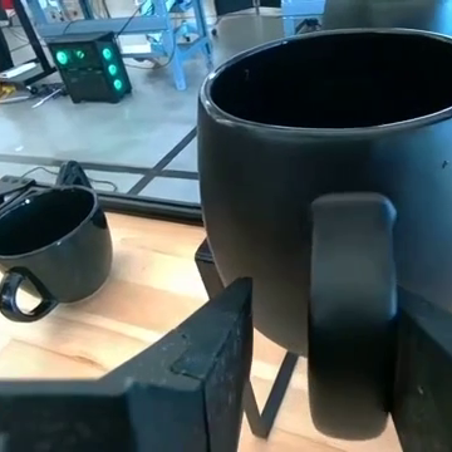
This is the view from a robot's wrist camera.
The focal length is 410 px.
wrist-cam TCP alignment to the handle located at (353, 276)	Right by 0.6 cm, up by 1.5 cm.
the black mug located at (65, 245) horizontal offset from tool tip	Left by 19.8 cm.
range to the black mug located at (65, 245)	36.7 cm.
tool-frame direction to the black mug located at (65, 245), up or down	Down.
